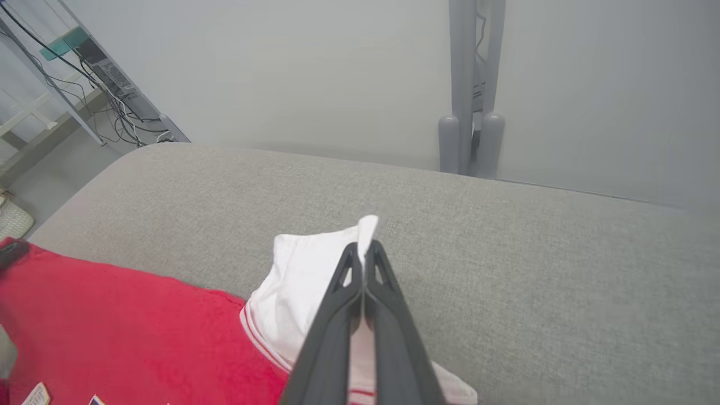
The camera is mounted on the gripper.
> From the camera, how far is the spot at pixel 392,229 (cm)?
24.0 cm
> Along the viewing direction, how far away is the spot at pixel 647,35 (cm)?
30.5 cm
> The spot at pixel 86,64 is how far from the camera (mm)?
979 mm
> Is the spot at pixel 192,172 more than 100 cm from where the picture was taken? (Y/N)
N
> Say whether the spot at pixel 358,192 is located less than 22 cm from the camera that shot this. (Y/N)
N
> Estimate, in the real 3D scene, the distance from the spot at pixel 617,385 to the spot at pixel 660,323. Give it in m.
0.048 m
